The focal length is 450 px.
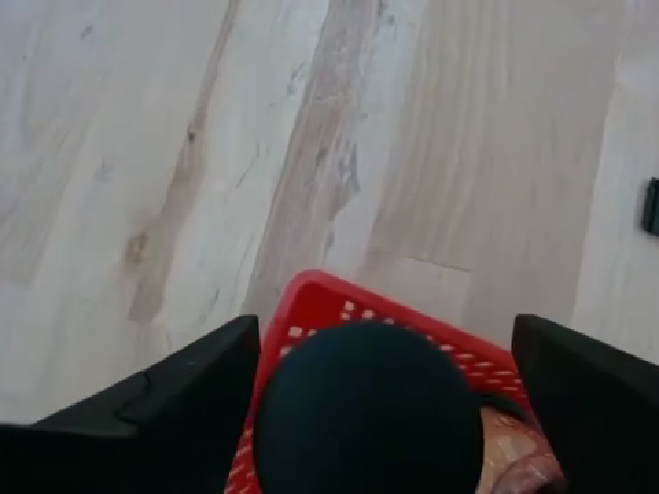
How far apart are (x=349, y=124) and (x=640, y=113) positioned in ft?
0.439

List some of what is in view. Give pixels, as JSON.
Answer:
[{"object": "round black disc", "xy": [367, 412]}, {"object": "red mesh basket", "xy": [353, 305]}]

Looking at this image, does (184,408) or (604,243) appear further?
(604,243)

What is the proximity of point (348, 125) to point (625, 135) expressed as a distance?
0.126 m

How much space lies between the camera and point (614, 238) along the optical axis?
0.623 ft

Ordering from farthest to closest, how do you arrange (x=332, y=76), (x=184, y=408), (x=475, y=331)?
(x=332, y=76), (x=475, y=331), (x=184, y=408)

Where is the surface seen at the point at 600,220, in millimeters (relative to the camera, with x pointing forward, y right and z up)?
(191, 120, 12)

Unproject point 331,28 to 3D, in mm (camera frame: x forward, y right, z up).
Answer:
(209, 1, 103)

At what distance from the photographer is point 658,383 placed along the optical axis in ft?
0.222

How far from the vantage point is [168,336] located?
0.188 m

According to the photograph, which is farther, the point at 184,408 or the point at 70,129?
the point at 70,129

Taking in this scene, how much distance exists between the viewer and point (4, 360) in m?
0.188

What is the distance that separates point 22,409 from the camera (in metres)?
0.185

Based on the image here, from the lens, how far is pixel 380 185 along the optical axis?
197 millimetres

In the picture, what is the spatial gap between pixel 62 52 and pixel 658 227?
0.918ft

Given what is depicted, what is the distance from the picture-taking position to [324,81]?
20.5cm

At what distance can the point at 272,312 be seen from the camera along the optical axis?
0.620 feet

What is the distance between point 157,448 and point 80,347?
0.495 feet
